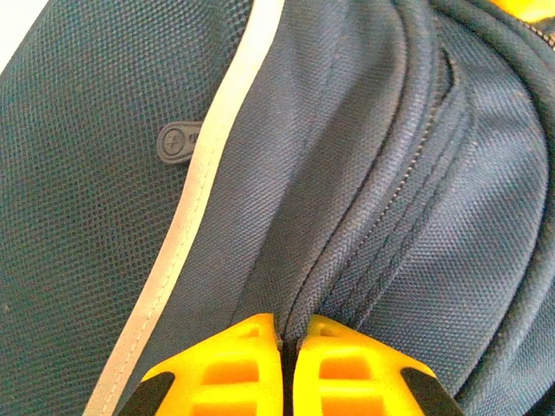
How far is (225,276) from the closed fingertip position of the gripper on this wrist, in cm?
2.4

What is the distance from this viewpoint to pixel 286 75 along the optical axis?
9.5 cm

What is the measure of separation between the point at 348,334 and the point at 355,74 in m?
0.064

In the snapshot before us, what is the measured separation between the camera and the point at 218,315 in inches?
4.03

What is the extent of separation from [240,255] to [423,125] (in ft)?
0.197

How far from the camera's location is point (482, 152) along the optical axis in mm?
85

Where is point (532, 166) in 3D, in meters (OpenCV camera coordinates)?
(0.066, -0.011, 0.087)

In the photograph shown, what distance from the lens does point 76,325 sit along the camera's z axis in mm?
104

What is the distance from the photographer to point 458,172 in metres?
0.085

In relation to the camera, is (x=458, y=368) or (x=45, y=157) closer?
(x=458, y=368)

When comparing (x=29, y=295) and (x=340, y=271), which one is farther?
(x=29, y=295)

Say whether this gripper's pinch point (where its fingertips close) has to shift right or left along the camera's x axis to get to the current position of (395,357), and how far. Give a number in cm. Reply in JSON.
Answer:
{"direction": "right", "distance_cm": 2.1}

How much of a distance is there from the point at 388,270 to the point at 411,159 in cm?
2.9

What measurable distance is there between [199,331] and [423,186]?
0.252ft

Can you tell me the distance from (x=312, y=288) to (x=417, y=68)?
0.188ft

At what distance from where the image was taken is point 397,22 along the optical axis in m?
0.083

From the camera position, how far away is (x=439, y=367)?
0.279ft

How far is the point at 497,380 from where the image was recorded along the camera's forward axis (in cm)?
8.7

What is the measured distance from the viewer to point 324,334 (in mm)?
79

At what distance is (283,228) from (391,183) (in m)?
0.031

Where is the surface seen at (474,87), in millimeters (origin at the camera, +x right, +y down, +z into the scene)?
(51, -32, 88)

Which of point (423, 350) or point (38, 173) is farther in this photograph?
point (38, 173)

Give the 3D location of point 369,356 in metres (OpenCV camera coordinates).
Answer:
(0.018, 0.030, 0.068)

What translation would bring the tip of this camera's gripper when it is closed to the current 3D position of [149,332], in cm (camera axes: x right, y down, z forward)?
(-4.2, 0.4, 1.0)
